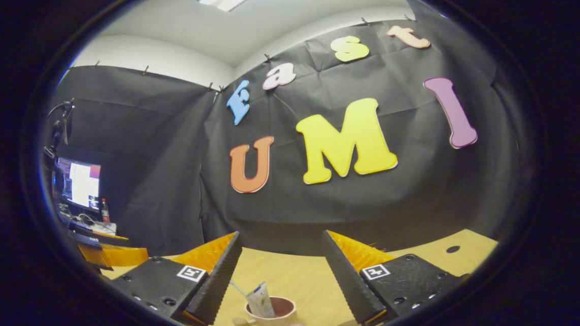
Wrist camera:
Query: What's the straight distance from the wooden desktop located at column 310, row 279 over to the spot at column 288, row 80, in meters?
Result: I get 1.02m.
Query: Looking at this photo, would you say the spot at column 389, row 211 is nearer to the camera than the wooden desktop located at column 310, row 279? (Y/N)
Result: N.
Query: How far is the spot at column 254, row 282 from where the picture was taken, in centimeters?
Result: Roughly 35cm.
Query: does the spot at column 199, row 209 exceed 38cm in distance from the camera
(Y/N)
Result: Y.
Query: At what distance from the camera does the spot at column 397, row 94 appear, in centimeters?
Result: 46cm from the camera.
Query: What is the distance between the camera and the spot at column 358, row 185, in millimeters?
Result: It's about 492mm away.
